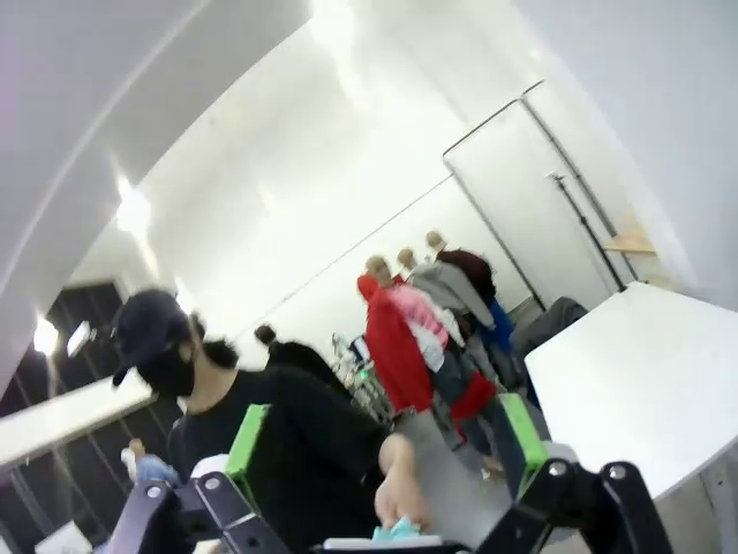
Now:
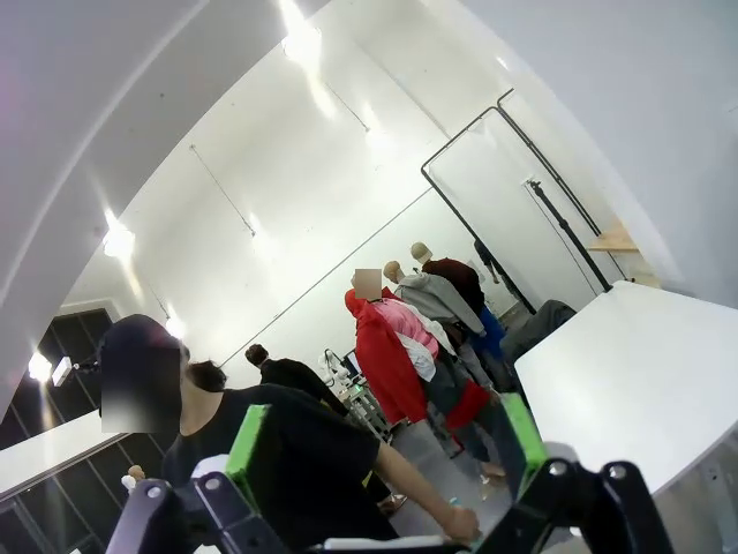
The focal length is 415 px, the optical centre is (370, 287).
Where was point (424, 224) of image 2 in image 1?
[441, 212]
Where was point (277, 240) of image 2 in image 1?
[292, 221]
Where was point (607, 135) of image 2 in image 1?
[631, 134]
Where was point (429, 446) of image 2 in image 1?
[431, 436]
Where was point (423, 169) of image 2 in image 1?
[444, 156]
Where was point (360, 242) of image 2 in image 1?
[375, 228]
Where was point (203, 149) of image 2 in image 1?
[223, 125]
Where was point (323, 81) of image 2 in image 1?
[346, 64]
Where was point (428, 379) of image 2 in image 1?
[435, 369]
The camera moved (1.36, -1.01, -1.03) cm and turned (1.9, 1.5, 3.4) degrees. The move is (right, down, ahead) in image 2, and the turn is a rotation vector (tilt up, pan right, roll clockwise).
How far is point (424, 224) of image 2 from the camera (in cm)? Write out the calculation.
Same point in image 1: (441, 212)
Lens distortion: small
With the camera's turn undone = (441, 212) rotated by (-1.9, -1.5, -3.4) degrees = (425, 223)
Parallax in x = 425 - 424 = 1 px, too small to triangulate
Depth by eye ≈ 569.1 cm
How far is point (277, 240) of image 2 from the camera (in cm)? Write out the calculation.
Same point in image 1: (292, 221)
Lens distortion: small
With the camera's turn undone = (292, 221) rotated by (-1.9, -1.5, -3.4) degrees = (278, 240)
Parallax in x = 278 - 277 = 1 px, too small to triangulate
Depth by eye ≈ 590.0 cm
